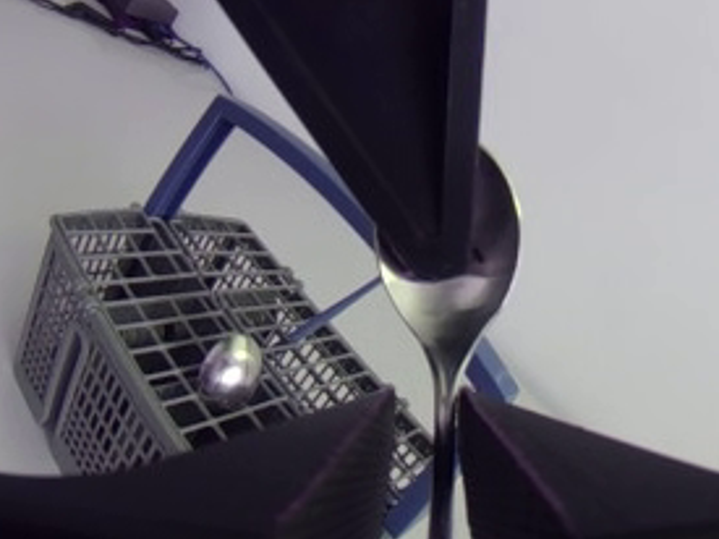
How far off is the point at (108, 278) from whoever took this picture?
A. 8 centimeters B. 15 centimeters C. 53 centimeters D. 28 centimeters

D

Give me the direct distance from the metal spoon located at (461, 283) to the point at (108, 278).
A. 4 centimeters B. 8 centimeters C. 13 centimeters D. 22 centimeters

D

As seen in the photo, which lies farther from the camera: the metal spoon located at (461, 283) or the point at (657, 58)?
A. the metal spoon located at (461, 283) B. the point at (657, 58)

B

